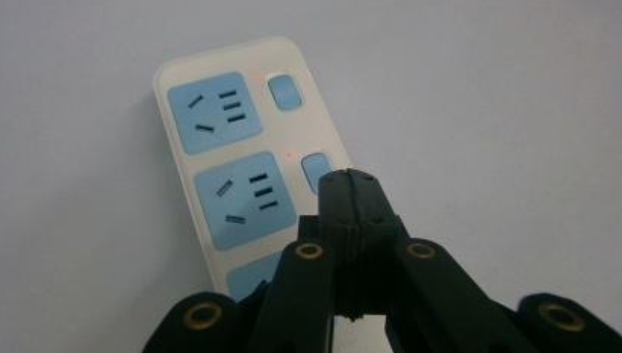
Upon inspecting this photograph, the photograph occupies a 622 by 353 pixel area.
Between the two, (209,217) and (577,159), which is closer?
(209,217)

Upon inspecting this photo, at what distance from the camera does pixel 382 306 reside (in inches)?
3.07

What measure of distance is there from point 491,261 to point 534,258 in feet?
0.085

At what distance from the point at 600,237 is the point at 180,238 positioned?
22.6 centimetres

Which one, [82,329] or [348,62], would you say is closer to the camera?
[82,329]

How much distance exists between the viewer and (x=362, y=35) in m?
0.204

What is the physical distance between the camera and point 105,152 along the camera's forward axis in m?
0.163

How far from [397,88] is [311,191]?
9.4 centimetres

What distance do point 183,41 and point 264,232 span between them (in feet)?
0.410

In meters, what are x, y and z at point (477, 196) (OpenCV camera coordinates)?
(0.093, 0.011, 0.181)

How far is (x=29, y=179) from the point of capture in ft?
0.510

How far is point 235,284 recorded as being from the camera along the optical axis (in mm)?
124

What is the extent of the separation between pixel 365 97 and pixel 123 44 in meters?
0.139

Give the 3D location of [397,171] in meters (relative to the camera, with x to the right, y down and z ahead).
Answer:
(0.047, -0.002, 0.180)

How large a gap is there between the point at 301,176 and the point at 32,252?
125 mm

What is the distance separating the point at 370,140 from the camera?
184 millimetres

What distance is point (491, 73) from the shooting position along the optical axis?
0.680 ft

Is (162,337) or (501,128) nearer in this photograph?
(162,337)

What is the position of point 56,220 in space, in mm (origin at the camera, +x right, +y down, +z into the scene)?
(-117, 20, 152)

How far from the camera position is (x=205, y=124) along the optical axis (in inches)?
5.59

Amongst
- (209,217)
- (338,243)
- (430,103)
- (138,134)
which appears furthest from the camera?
(430,103)

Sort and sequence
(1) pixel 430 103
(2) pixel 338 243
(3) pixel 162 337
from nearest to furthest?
(3) pixel 162 337
(2) pixel 338 243
(1) pixel 430 103

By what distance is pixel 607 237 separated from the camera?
183 mm
